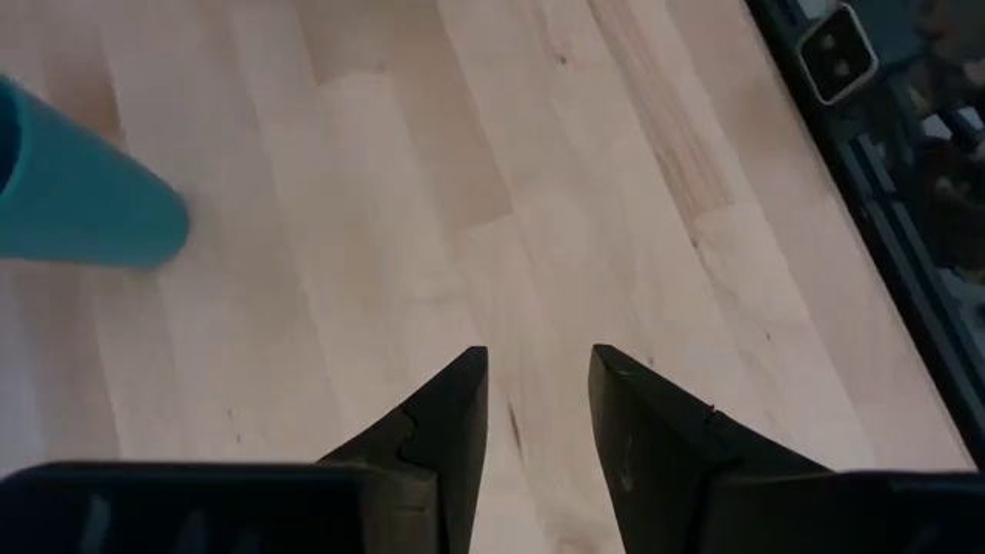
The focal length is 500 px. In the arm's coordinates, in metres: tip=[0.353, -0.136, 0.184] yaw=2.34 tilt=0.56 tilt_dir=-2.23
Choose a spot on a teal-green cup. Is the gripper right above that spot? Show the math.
Teal-green cup: pixel (90, 210)
Going straight down, the gripper lands at: (544, 381)
Offset right in the picture ≈ -0.219 m
Offset up in the picture ≈ 0.083 m
Picture right, in the arm's axes = (cos(yaw), sin(yaw)) = (cos(2.34), sin(2.34)) = (-0.696, 0.718)
Picture up, in the arm's axes = (-sin(yaw), cos(yaw)) = (-0.718, -0.696)
Move = offset right × picture right + offset up × picture up = -0.219 × (-0.696, 0.718) + 0.083 × (-0.718, -0.696) = (0.093, -0.215) m
Goal = tip + move = (0.353, -0.136) + (0.093, -0.215) = (0.446, -0.351) m
Distance to move = √(0.093² + (-0.215)²) = 0.234 m
Lined up (within 0.02 m)? 0.234 ≥ 0.02, so no
